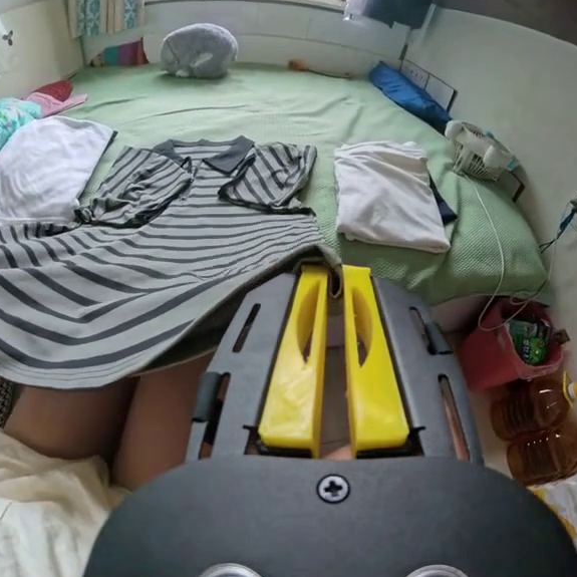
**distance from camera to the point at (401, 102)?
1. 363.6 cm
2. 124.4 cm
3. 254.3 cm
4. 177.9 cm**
2. 124.4 cm

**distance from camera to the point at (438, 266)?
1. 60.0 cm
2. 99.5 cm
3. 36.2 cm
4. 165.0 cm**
1. 60.0 cm

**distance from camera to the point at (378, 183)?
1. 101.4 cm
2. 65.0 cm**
2. 65.0 cm

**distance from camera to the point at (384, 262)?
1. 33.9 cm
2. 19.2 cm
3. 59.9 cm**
3. 59.9 cm

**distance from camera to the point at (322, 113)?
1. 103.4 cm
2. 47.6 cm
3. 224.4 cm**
1. 103.4 cm

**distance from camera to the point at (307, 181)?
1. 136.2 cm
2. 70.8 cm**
2. 70.8 cm

